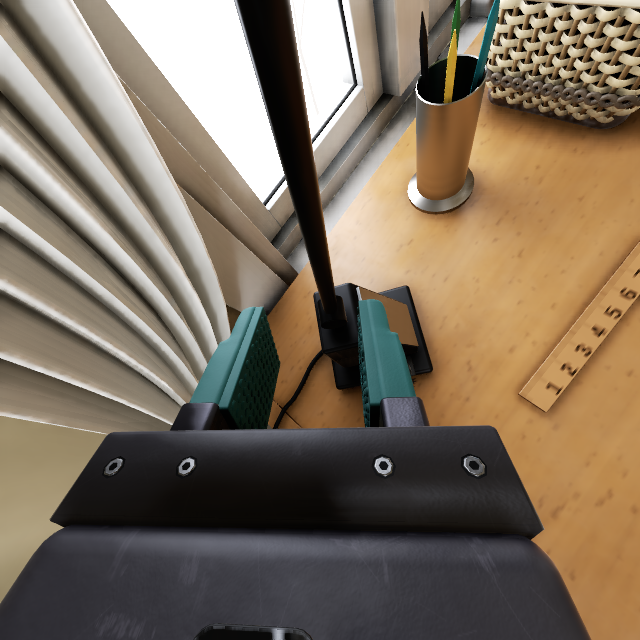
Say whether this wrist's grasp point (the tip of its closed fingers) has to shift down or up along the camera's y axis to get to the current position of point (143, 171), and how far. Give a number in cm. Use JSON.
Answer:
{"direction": "up", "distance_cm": 10.3}

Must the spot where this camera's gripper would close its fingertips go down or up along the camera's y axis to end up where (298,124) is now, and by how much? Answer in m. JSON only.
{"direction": "up", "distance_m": 0.067}

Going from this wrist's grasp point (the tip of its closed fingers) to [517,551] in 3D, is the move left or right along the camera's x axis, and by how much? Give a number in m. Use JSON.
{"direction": "right", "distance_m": 0.034}

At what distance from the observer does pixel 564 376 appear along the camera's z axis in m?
0.282

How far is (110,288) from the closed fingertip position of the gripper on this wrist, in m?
0.151

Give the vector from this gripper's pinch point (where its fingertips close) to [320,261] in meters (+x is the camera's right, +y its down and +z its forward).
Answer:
(0.002, -0.041, 0.026)

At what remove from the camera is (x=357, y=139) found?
19.49 inches

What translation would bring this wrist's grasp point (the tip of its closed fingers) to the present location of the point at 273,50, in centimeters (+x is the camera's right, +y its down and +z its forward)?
(-0.9, -7.2, -6.5)

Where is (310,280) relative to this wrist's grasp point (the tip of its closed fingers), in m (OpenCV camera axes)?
(-0.012, -0.067, 0.287)

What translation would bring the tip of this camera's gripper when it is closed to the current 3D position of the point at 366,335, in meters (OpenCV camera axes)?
(0.019, -0.002, -0.032)

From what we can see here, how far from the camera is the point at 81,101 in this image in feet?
0.498

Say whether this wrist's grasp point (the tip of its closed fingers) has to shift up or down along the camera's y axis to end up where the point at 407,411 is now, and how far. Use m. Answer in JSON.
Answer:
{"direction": "down", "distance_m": 0.017}

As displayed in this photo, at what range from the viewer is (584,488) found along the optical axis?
25.8cm

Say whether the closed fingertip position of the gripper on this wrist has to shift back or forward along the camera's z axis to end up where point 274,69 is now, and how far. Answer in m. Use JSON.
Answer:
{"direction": "back", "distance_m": 0.061}

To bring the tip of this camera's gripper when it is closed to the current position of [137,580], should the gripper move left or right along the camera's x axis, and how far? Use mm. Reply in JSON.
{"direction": "left", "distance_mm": 29}

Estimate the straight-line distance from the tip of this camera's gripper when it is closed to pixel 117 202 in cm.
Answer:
15.6

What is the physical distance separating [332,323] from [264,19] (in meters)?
0.197

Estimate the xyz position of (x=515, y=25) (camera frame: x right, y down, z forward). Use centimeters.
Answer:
(21.6, -32.5, 30.4)
